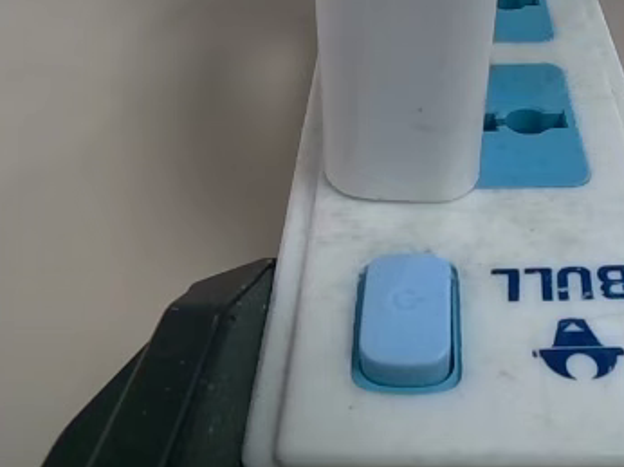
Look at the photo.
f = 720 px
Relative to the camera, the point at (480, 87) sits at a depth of 4 in.
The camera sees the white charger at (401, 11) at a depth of 3 in.
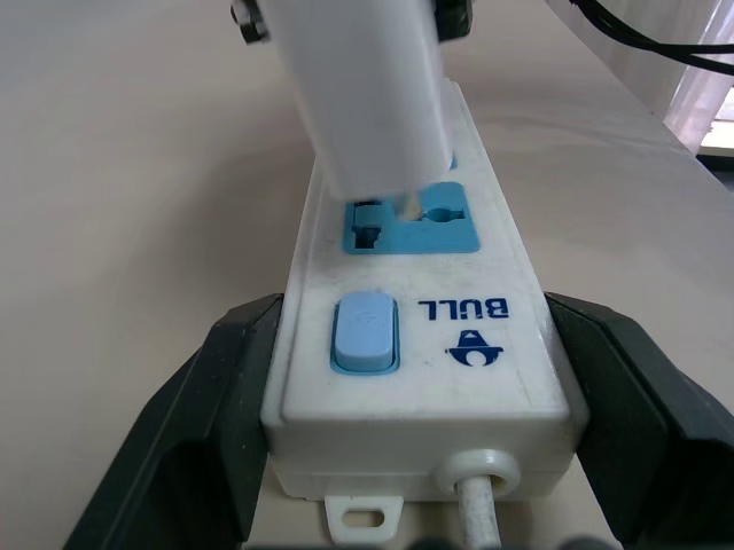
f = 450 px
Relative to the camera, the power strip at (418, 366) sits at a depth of 3 in.
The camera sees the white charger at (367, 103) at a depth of 3 in.
